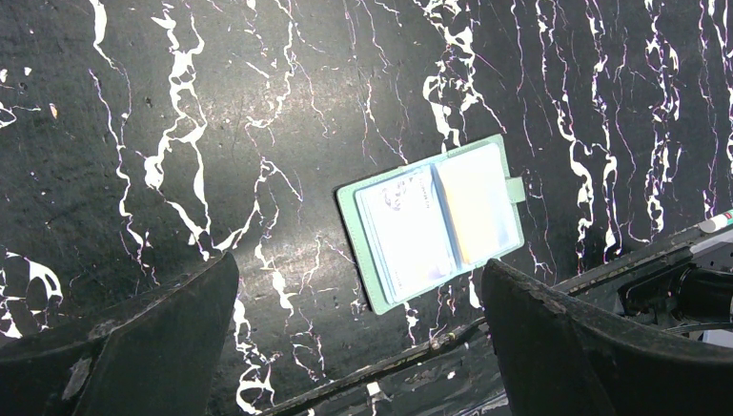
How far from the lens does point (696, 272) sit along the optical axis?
45.6 cm

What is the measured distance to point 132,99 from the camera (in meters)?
0.26

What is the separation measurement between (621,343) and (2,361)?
3.79 inches

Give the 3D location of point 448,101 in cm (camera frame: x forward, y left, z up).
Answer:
(34.4, -6.8, 8.8)

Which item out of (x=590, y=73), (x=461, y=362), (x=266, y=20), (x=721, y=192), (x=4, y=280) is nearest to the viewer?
(x=4, y=280)

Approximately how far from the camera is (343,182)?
312mm

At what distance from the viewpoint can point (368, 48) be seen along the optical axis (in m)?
0.31

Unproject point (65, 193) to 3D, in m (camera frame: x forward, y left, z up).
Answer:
(0.243, 0.181, 0.009)

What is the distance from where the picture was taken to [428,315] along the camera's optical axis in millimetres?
349

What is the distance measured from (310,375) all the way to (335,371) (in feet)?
0.07

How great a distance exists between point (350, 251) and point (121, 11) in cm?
21.7

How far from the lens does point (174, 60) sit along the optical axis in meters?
0.26

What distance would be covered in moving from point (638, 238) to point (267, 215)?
1.312 ft

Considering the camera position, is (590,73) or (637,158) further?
(637,158)

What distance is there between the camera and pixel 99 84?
248 millimetres

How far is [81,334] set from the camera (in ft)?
0.25

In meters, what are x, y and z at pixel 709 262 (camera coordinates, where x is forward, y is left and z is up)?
(0.489, -0.410, -0.065)

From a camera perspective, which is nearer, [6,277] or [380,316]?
[6,277]

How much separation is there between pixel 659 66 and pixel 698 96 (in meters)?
0.08

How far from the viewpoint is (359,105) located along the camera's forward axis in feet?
1.03

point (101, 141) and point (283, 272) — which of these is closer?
point (101, 141)

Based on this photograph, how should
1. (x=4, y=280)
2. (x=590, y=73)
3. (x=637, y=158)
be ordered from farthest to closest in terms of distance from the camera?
1. (x=637, y=158)
2. (x=590, y=73)
3. (x=4, y=280)

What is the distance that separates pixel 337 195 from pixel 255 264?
0.08 m
